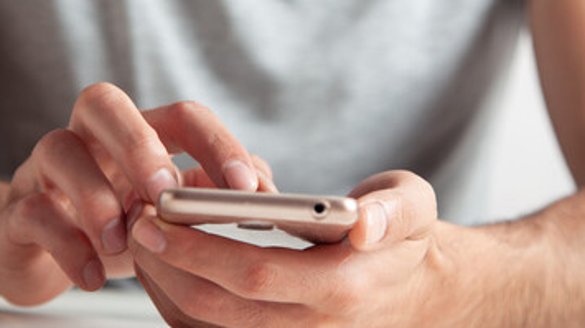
Weighing the spot at (101, 119) against the smartphone at (262, 211) for camera distance, the nearer is the smartphone at (262, 211).
The actual distance between the spot at (191, 254) and the smartphone at (262, 211) is close to 6.5 centimetres.
The spot at (295, 282) appears at a camera distance of 54.4 centimetres.
The distance from the spot at (196, 140) to the spot at (295, 282) is 9.4 centimetres.
